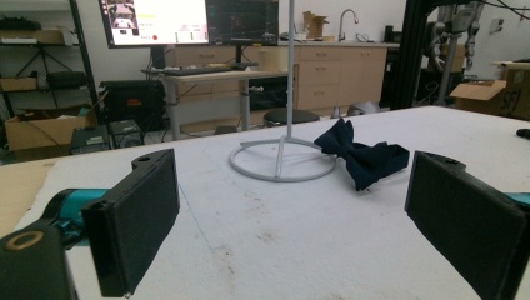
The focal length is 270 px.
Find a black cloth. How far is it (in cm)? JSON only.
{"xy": [374, 161], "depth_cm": 26.9}
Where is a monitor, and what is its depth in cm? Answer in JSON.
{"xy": [244, 25], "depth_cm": 188.7}
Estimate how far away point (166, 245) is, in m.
0.20
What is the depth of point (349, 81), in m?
3.27
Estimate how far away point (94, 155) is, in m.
0.37
